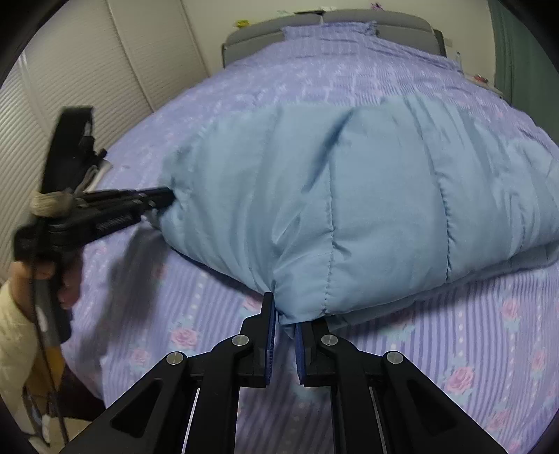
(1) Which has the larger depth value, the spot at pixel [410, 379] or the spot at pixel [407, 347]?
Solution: The spot at pixel [407, 347].
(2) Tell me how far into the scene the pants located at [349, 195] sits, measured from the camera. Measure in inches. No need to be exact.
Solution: 4 in.
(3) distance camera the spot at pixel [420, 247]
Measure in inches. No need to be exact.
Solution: 4 in.
